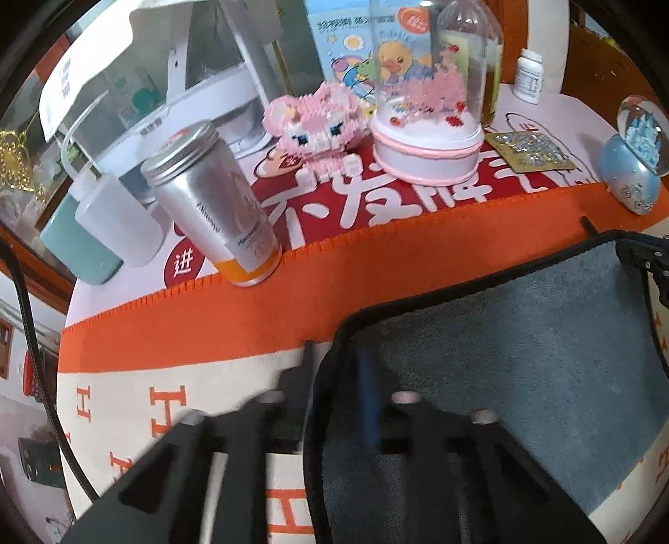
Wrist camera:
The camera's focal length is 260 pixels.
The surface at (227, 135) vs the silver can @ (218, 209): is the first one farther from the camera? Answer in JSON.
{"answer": true}
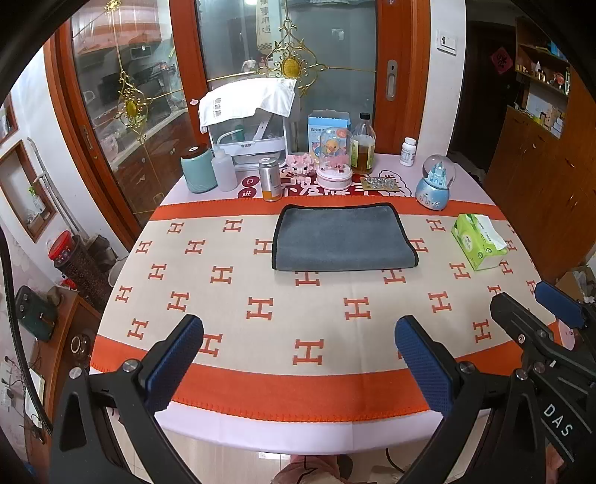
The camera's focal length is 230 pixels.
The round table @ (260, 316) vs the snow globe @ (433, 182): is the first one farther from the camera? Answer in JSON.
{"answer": false}
